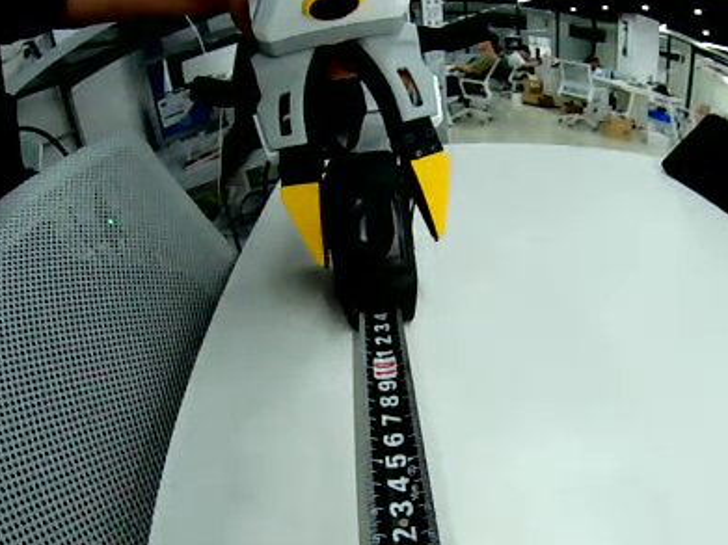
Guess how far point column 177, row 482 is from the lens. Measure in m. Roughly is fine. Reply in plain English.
The scene depth at point column 177, row 482 is 0.15 m.

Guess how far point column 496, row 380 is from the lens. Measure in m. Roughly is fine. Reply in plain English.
The scene depth at point column 496, row 380 is 0.17 m.

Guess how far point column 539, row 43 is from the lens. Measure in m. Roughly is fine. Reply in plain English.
The scene depth at point column 539, row 43 is 3.84 m.

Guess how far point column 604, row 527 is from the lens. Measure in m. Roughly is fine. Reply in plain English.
The scene depth at point column 604, row 527 is 0.10 m.

